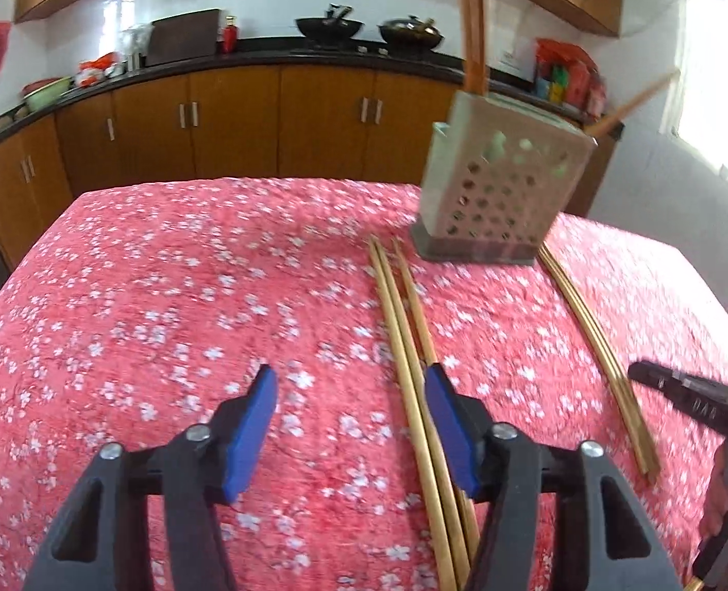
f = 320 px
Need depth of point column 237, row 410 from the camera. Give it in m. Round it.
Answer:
About 0.08 meters.
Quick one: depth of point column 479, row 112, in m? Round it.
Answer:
Point column 479, row 112 sits about 0.17 meters away.
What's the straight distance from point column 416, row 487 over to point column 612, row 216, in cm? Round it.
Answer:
I'd say 211 centimeters.
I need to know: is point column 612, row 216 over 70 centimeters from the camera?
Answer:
yes
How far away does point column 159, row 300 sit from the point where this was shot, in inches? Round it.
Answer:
Somewhere near 8 inches.
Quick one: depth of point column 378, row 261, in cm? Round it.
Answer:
Point column 378, row 261 sits about 25 centimeters away.
